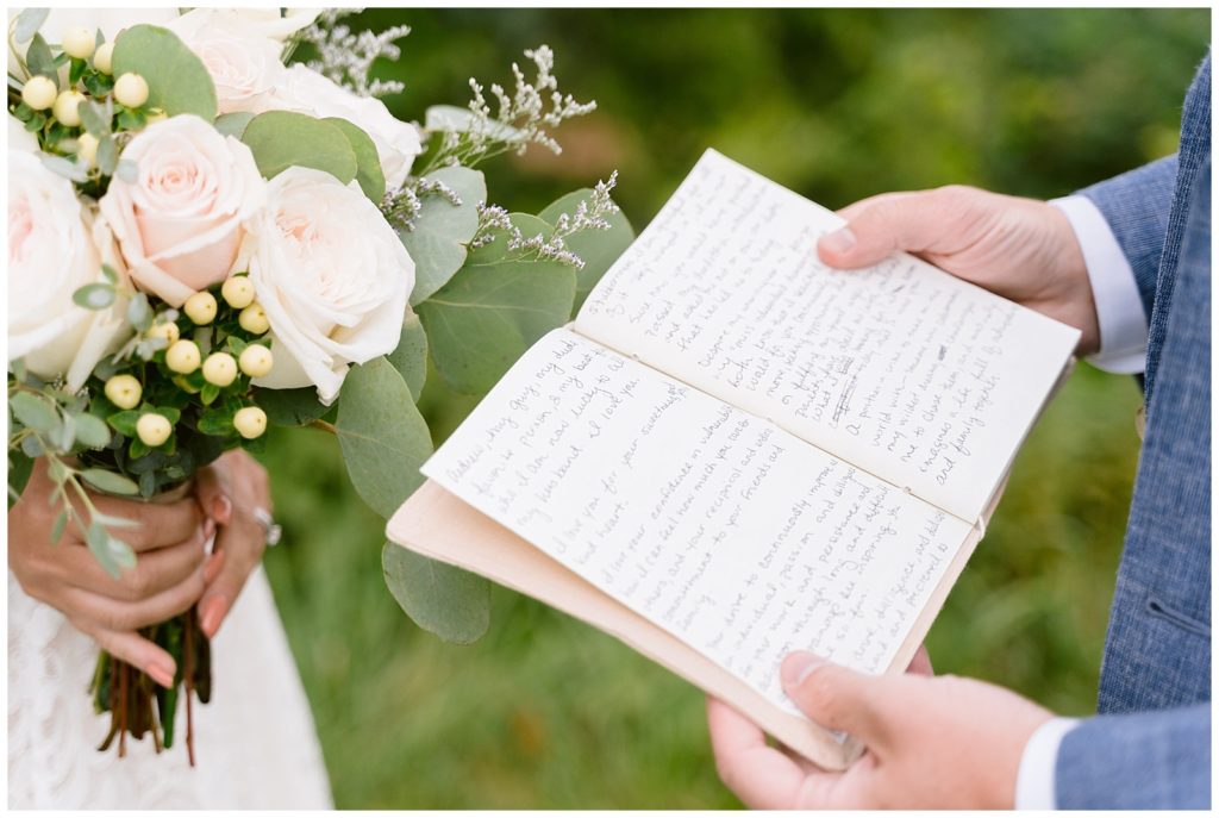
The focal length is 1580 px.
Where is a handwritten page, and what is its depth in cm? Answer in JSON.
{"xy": [698, 512], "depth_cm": 60.4}
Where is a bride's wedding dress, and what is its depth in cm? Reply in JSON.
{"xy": [225, 729], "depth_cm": 78.6}
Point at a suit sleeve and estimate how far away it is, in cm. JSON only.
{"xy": [1138, 217], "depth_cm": 74.8}
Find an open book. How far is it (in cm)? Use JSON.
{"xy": [749, 449], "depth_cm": 62.8}
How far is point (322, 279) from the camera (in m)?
0.557
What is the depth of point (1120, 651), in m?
0.594
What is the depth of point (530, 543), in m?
0.587
